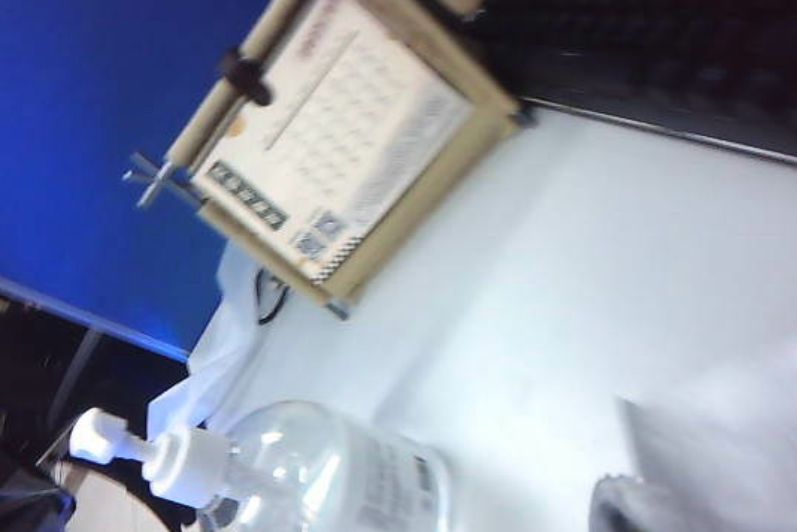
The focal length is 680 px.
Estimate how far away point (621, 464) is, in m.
0.263
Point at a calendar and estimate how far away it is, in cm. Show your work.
Position in the image: (309, 166)
Edges: (267, 84), (399, 196)
Size in the image = √((399 - 267)² + (196 - 84)²) = 173 px
True size ≈ 10.7 cm
Depth = focal length × true size / size in the image = 680 × 10.7 / 173 = 42.1 cm
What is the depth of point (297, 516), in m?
0.291
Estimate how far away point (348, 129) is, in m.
0.421
